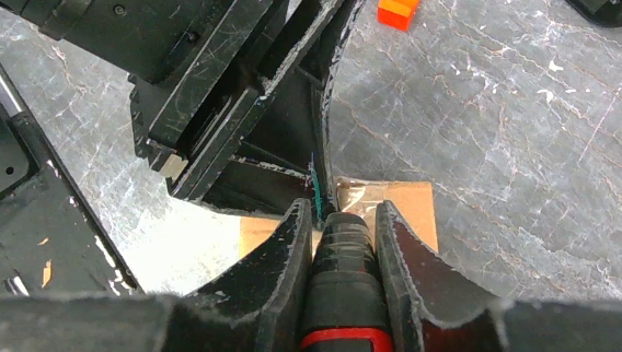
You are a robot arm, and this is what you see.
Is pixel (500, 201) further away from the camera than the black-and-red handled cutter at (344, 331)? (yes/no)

yes

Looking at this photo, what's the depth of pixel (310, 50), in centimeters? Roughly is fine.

about 17 cm

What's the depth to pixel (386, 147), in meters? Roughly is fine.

about 0.35 m

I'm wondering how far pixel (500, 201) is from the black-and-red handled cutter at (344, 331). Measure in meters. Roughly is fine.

about 0.28 m

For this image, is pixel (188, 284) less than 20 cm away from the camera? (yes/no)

no

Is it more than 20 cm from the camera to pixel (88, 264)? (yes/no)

yes

